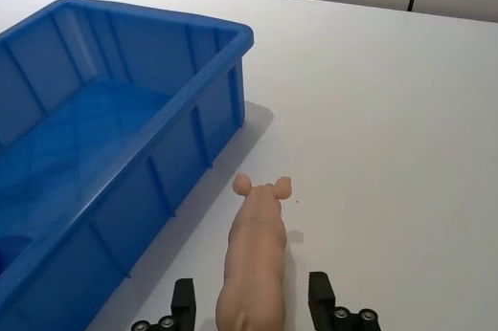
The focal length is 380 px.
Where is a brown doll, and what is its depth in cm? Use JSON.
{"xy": [249, 304], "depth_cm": 15.1}
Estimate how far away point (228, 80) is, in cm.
25.2
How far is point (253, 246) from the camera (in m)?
0.169
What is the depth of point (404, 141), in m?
0.275
